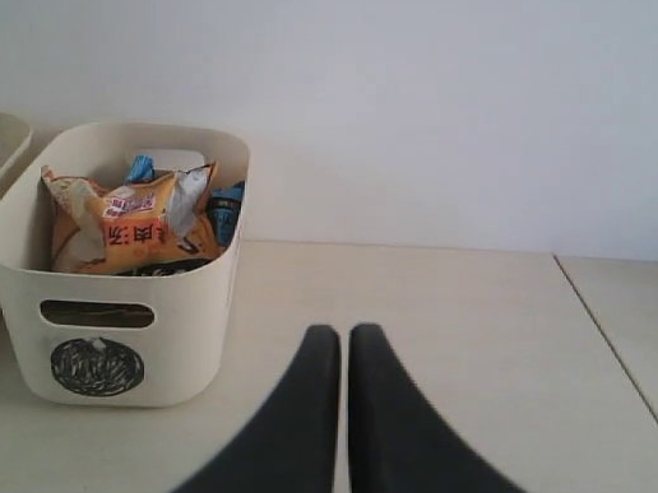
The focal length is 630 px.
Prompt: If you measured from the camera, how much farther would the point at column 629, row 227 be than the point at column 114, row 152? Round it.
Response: 10 centimeters.

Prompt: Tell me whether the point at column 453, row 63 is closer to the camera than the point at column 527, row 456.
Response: No.

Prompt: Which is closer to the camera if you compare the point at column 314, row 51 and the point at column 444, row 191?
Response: The point at column 314, row 51.

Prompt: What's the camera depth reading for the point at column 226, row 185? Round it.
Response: 62 centimeters.

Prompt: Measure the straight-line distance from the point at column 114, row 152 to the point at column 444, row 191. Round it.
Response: 35 centimeters.

